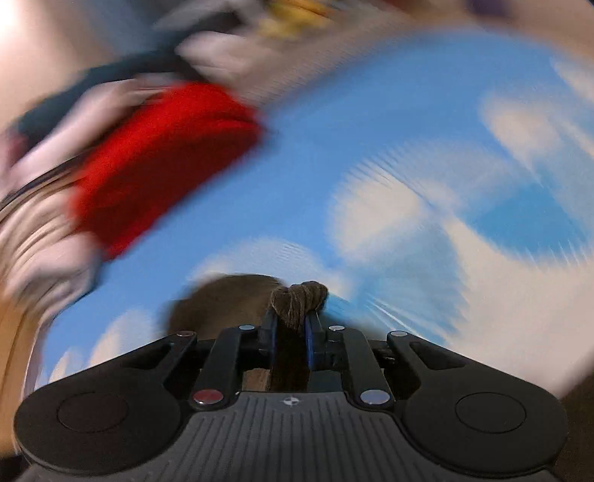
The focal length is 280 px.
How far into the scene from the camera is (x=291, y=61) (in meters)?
1.04

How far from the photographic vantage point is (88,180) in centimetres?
58.8

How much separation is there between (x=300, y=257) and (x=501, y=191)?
307 millimetres

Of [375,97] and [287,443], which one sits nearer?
[287,443]

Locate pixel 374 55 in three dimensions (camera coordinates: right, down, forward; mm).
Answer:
(276, -651, 818)

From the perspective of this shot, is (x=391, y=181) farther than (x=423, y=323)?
Yes

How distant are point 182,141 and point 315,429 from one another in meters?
0.70

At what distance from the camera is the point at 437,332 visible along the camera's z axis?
25.6 centimetres

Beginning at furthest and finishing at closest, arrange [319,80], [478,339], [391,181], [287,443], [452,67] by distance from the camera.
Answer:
[319,80] → [452,67] → [391,181] → [478,339] → [287,443]

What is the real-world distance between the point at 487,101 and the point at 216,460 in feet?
2.12

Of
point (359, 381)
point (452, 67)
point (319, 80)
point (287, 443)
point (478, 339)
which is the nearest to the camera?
point (287, 443)

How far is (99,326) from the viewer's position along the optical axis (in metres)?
0.57

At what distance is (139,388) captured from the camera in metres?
0.05

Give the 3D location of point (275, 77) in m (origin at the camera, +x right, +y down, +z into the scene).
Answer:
(-0.088, -0.698, 1.066)

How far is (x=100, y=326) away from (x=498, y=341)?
2.575 feet

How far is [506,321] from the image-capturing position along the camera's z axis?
222mm

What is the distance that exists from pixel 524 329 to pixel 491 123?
36.9 centimetres

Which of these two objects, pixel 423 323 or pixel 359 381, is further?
pixel 423 323

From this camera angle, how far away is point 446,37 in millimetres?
705

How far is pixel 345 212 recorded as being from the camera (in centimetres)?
42.5

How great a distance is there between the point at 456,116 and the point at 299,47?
2.874 feet

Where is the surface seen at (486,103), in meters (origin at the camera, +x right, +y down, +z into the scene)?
(0.380, -0.276, 0.425)

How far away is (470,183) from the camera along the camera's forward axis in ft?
1.13
